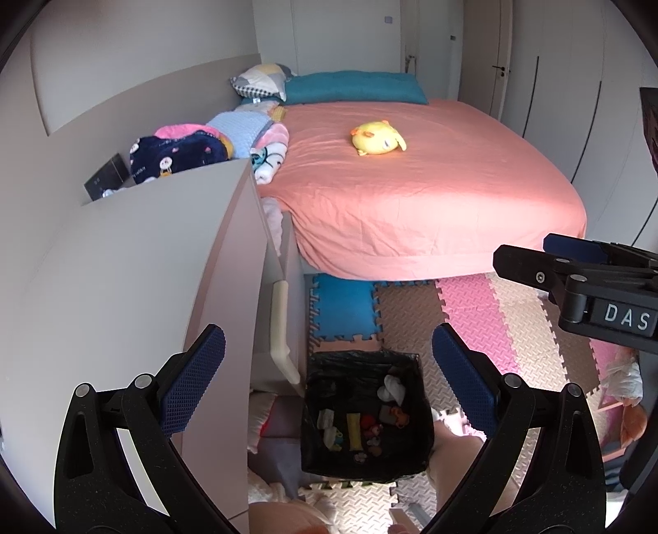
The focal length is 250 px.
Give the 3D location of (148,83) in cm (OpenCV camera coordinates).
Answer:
(-65.3, -64.6, 55.6)

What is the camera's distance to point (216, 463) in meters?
0.166

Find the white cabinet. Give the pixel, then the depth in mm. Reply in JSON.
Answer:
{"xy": [136, 287], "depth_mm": 210}

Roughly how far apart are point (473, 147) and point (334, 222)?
0.824 metres

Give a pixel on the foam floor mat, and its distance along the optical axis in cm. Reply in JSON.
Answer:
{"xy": [485, 324], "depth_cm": 89.9}

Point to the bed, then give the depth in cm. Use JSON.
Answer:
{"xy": [411, 197], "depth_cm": 77.6}

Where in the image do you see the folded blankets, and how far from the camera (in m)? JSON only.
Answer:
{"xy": [205, 149], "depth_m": 0.531}

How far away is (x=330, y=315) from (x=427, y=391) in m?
0.491

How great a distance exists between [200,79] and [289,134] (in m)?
0.604

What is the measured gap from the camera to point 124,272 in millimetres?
225

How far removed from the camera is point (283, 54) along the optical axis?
1.982 m

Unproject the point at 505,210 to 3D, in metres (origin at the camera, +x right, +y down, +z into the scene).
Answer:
(0.655, -0.193, 0.767)

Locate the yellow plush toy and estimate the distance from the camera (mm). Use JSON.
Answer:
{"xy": [378, 139], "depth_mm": 888}

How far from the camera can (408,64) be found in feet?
9.474

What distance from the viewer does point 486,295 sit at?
0.992 metres

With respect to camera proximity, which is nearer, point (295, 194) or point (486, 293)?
point (295, 194)

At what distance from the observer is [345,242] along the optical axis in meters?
0.878

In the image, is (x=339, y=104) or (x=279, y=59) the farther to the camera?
(x=279, y=59)

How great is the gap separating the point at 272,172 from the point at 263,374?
635mm

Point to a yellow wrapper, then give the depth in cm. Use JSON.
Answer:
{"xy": [353, 431], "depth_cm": 67.7}

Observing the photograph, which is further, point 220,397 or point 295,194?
point 295,194

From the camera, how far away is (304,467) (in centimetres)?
47.0

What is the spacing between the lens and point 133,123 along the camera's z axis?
0.537 m
